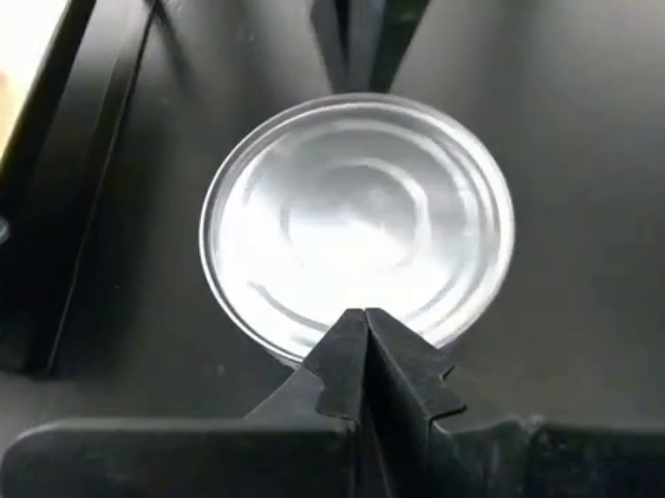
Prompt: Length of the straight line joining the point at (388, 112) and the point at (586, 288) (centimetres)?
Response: 8.5 centimetres.

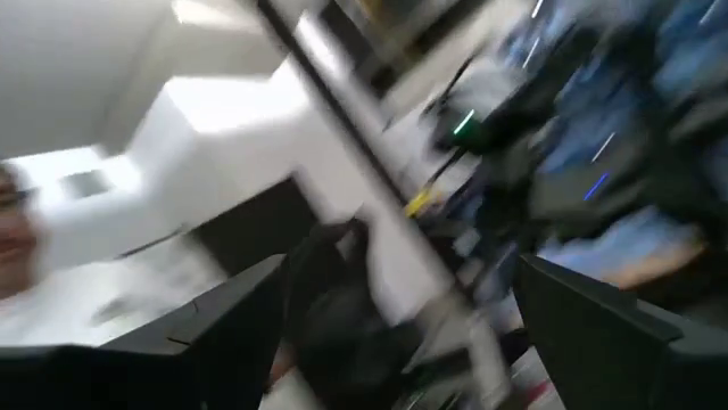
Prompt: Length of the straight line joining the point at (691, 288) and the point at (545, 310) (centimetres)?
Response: 60.8 centimetres.

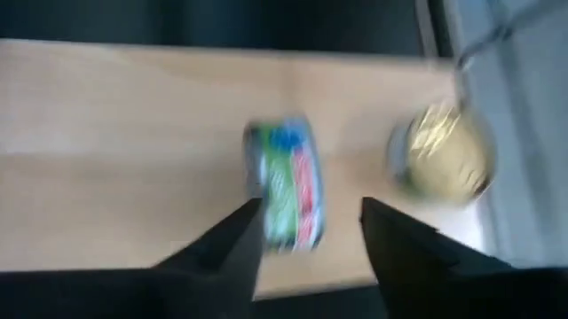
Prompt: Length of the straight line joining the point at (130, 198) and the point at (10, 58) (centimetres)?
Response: 13.1 centimetres.

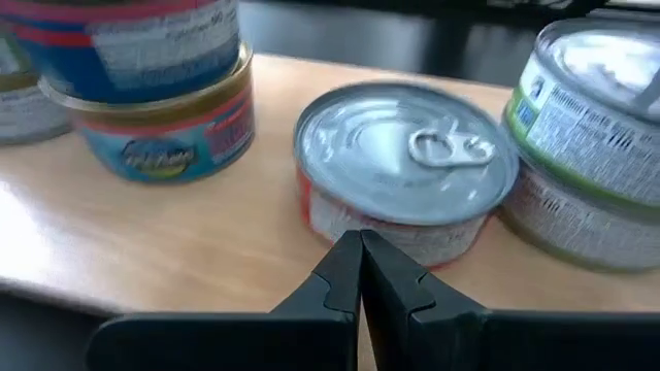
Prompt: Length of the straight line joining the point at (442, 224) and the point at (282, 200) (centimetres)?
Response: 7.3 centimetres.

